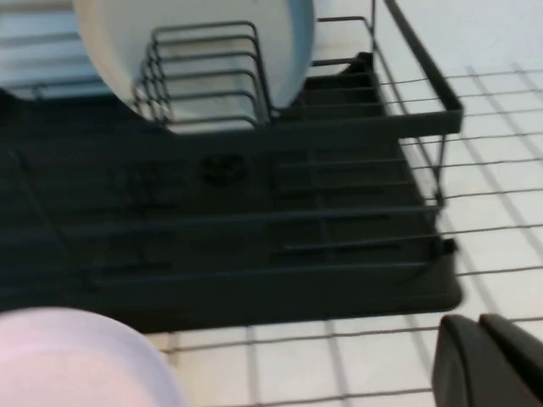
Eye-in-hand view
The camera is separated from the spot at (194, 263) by 0.35 metres.
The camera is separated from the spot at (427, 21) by 0.54 metres.
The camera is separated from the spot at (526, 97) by 0.51 metres.
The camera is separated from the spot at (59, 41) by 0.56 metres.
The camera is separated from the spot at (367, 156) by 0.43 metres.
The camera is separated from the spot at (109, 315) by 0.32 metres.
